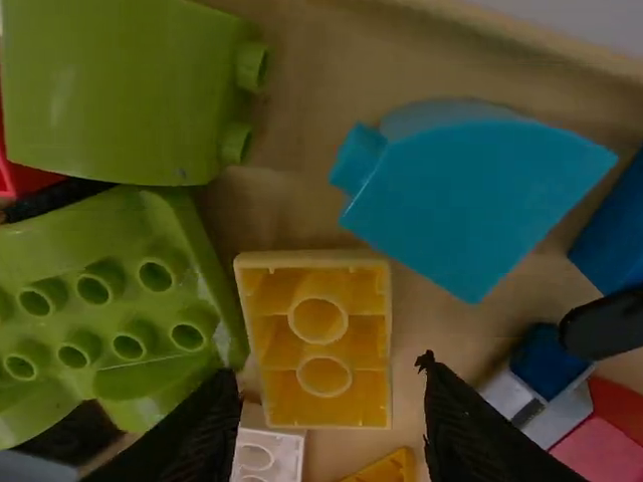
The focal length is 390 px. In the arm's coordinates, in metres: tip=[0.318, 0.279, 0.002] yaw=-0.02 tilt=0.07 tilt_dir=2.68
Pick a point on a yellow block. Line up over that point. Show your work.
Yellow block: at (376, 374)
Going straight down, the gripper lands at: (332, 387)
Offset right in the image: about 0.011 m
Offset up in the image: about 0.002 m
Image right, in the arm's axes = (cos(yaw), sin(yaw)) = (cos(-0.02), sin(-0.02)) = (1.000, -0.020)
Image up, in the arm's axes = (-sin(yaw), cos(yaw)) = (0.020, 1.000)
Move = offset right * image right + offset up * image up = 0.011 * (1.000, -0.020) + 0.002 * (0.020, 1.000) = (0.011, 0.002) m
Target = tip + move = (0.318, 0.279) + (0.011, 0.002) = (0.329, 0.281) m
Distance to move = sqrt(0.011^2 + 0.002^2) = 0.011 m
Already lined up (within 0.02 m)? 0.011 < 0.02, so yes
